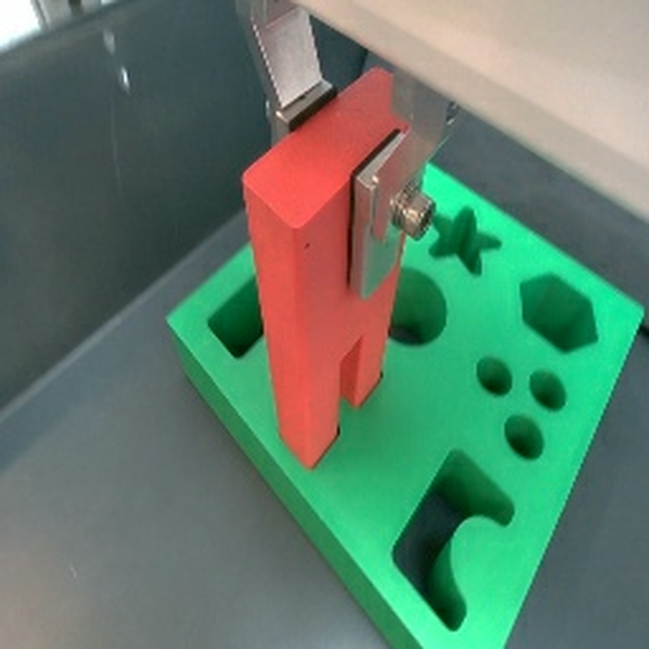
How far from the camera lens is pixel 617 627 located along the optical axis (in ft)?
0.735

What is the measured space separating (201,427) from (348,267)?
184mm

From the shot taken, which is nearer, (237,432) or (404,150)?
(404,150)

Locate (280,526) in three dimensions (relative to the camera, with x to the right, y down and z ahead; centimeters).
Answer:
(-2.3, 9.5, 24.8)

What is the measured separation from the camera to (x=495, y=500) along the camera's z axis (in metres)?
0.217

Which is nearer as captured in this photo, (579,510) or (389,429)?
(389,429)

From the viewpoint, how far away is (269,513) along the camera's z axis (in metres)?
0.252

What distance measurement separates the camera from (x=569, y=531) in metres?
0.248

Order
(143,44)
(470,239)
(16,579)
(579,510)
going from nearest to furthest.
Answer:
(16,579) < (579,510) < (143,44) < (470,239)

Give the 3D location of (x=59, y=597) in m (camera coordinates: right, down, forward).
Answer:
(-0.150, 0.119, 0.228)

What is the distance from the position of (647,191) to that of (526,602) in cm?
22.8

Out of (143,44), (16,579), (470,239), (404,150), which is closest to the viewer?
(404,150)

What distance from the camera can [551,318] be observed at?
301 mm

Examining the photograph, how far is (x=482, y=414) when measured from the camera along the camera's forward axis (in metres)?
0.230

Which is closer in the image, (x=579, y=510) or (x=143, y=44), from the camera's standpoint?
(x=579, y=510)

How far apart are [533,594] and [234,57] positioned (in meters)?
0.363

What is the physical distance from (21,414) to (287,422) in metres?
0.217

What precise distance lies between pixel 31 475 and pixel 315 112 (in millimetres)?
265

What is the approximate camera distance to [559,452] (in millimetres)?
220

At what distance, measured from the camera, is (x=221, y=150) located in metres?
0.349

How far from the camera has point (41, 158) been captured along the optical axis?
254 millimetres

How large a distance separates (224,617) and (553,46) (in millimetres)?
244

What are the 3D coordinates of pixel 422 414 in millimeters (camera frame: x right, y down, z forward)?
(61, 40, 230)
